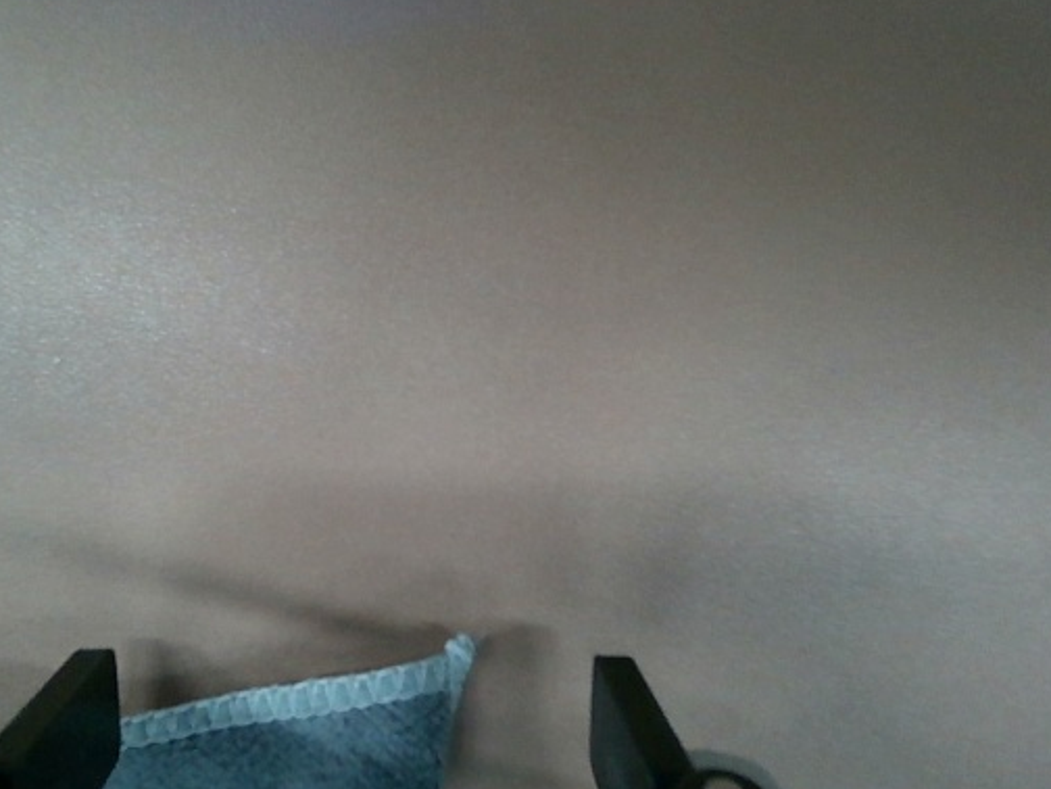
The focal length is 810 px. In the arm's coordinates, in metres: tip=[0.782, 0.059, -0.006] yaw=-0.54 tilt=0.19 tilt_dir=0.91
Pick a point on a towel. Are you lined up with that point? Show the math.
Towel: pixel (315, 775)
Spot straight below the gripper: (363, 670)
Error right in the picture ≈ -0.009 m
Error up in the picture ≈ -0.017 m
Picture right, in the arm's axes = (cos(yaw), sin(yaw)) = (cos(-0.54), sin(-0.54)) = (0.858, -0.514)
Picture up, in the arm's axes = (-sin(yaw), cos(yaw)) = (0.514, 0.858)
Move = error right · picture right + error up · picture up = -0.009 · (0.858, -0.514) + (-0.017) · (0.514, 0.858) = (-0.016, -0.010) m
New position = tip + move = (0.782, 0.059) + (-0.016, -0.010) = (0.766, 0.049) m
Distance to move = √((-0.016)² + (-0.010)²) = 0.019 m
Lined up (within 0.02 m)? 0.019 < 0.02, so yes
